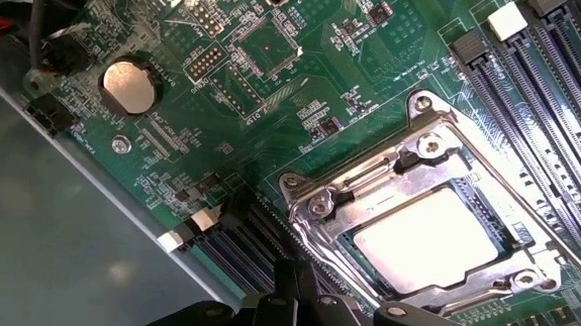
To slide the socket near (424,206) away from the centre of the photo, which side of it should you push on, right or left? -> left
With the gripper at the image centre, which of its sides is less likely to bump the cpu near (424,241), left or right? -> left
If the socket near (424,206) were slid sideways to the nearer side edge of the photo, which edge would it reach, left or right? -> right
